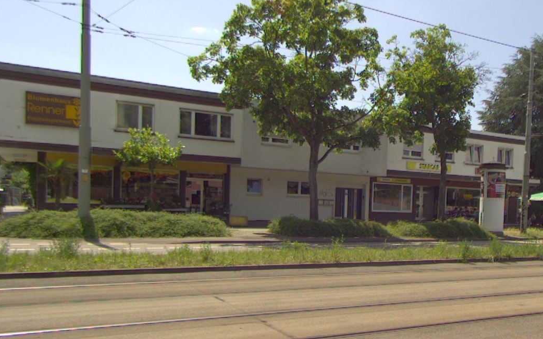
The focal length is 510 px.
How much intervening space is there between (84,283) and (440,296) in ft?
19.5

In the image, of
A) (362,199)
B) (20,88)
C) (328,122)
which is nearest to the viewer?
(328,122)

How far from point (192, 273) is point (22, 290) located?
296cm

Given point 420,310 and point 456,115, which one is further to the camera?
point 456,115

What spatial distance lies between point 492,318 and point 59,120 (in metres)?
23.8

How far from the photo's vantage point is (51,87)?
2625 centimetres

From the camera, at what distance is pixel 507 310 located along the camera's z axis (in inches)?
285

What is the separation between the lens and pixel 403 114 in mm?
28096

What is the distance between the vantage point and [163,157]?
24910 mm

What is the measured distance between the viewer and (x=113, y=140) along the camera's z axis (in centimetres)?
2722

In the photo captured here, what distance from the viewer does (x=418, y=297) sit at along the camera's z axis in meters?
8.02

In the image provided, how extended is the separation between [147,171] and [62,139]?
16.0 feet

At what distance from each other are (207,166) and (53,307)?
958 inches

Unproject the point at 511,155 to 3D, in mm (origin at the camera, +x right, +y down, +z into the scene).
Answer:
(18795, -1160, 38566)

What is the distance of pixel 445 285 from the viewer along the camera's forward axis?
364 inches

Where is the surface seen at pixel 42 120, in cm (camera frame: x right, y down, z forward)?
(-1060, -212, 2592)

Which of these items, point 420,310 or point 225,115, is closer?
point 420,310

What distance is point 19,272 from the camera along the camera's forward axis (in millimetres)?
9479

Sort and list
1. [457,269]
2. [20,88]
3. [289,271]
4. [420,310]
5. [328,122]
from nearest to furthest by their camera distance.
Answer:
[420,310] < [289,271] < [457,269] < [328,122] < [20,88]

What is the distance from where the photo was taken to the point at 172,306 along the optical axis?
7.22 m

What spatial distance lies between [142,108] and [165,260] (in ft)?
73.7

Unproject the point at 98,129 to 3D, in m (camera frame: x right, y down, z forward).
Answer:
(-8.43, -1.80, 26.95)

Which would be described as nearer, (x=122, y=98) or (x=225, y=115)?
(x=122, y=98)
